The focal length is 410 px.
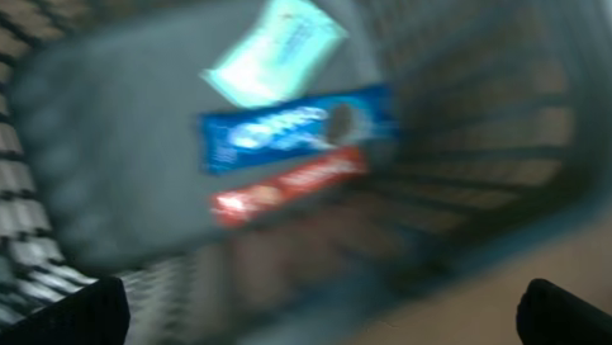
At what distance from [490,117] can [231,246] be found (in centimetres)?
25.4

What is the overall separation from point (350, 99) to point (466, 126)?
13.1 cm

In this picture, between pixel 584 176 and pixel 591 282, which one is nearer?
pixel 584 176

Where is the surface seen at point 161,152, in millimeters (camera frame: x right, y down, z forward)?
(-142, -20, 409)

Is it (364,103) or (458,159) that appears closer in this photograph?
(458,159)

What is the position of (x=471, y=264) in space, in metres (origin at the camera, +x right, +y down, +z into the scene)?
(0.073, 0.040, 0.180)

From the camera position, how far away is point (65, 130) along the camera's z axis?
393mm

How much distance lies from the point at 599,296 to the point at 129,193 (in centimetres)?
59.0

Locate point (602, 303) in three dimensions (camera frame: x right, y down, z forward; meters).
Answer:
(0.392, 0.173, 0.532)

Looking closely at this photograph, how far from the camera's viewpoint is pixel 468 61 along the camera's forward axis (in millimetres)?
328

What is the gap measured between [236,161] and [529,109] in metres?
0.26

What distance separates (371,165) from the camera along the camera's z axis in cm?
44.0

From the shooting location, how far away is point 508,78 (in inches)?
11.59

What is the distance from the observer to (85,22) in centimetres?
37.2

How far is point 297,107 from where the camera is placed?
0.41 metres

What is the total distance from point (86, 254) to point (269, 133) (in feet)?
0.66

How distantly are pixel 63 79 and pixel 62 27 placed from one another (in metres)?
0.05

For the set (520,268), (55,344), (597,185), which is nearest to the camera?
(55,344)

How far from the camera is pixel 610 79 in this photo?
0.751 feet

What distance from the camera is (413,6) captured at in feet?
1.20

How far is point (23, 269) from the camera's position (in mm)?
320

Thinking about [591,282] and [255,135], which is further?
[591,282]

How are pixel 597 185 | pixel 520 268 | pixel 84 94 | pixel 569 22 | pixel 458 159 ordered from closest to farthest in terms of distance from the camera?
pixel 597 185
pixel 569 22
pixel 458 159
pixel 84 94
pixel 520 268
